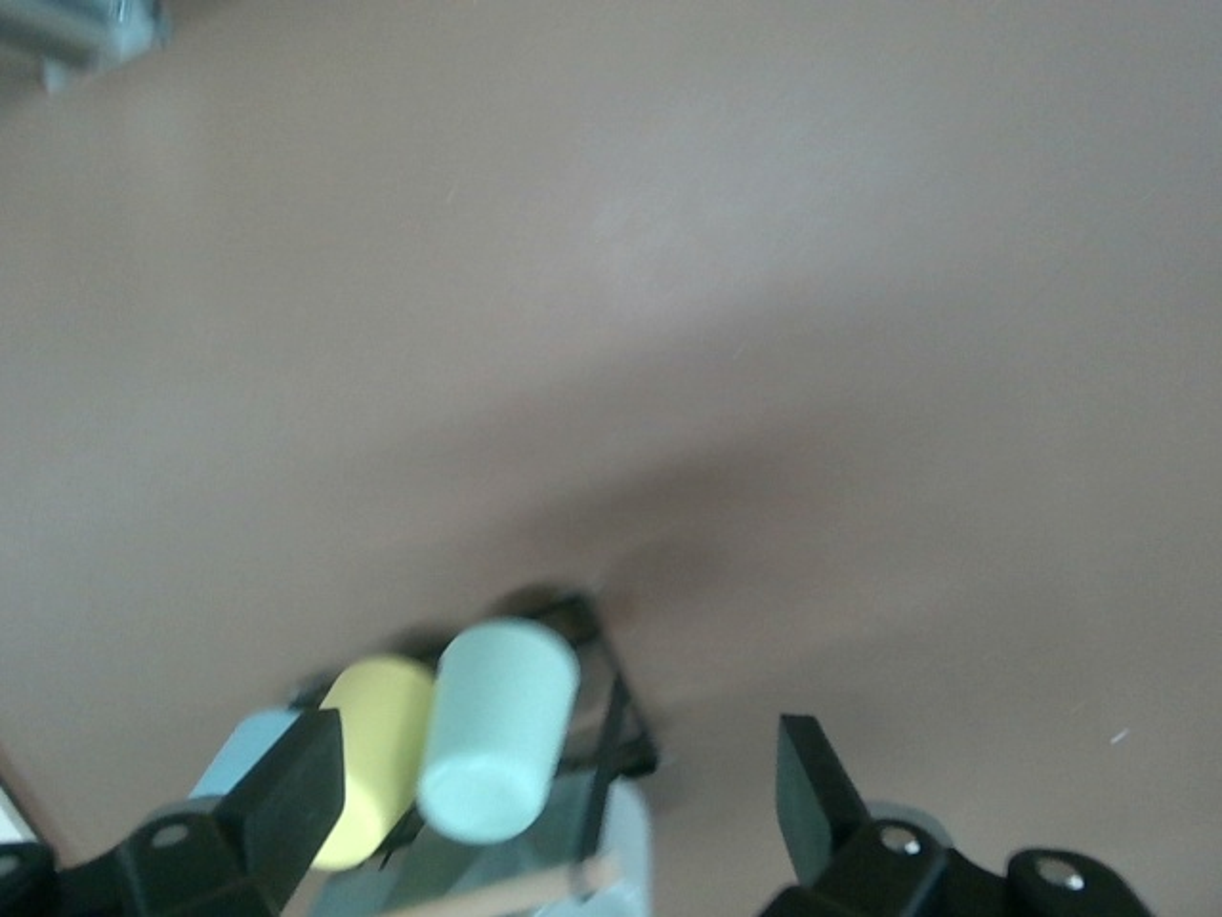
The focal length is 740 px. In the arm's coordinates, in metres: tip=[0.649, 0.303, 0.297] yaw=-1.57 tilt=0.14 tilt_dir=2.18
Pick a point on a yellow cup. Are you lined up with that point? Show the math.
Yellow cup: at (369, 755)
Going straight down, the gripper lands at: (650, 463)
Error right in the image ≈ -0.125 m
Error up in the image ≈ -0.116 m
Image right, in the arm's axes = (cos(yaw), sin(yaw)) = (cos(-1.57), sin(-1.57)) = (0.001, -1.000)
Image up, in the arm's axes = (-sin(yaw), cos(yaw)) = (1.000, 0.001)
Move = error right * image right + error up * image up = -0.125 * (0.001, -1.000) + (-0.116) * (1.000, 0.001) = (-0.116, 0.125) m
Target = tip + move = (0.649, 0.303) + (-0.116, 0.125) = (0.533, 0.428) m
Distance to move = sqrt((-0.116)^2 + 0.125^2) = 0.171 m
Lined up (within 0.02 m)? 0.171 >= 0.02, so no
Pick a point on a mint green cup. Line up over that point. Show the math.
Mint green cup: at (493, 730)
Going straight down, the gripper lands at: (650, 463)
Error right in the image ≈ -0.063 m
Error up in the image ≈ -0.096 m
Image right, in the arm's axes = (cos(yaw), sin(yaw)) = (cos(-1.57), sin(-1.57)) = (0.001, -1.000)
Image up, in the arm's axes = (-sin(yaw), cos(yaw)) = (1.000, 0.001)
Move = error right * image right + error up * image up = -0.063 * (0.001, -1.000) + (-0.096) * (1.000, 0.001) = (-0.096, 0.063) m
Target = tip + move = (0.649, 0.303) + (-0.096, 0.063) = (0.553, 0.366) m
Distance to move = sqrt((-0.096)^2 + 0.063^2) = 0.115 m
Lined up already (within 0.02 m)? 0.115 >= 0.02, so no
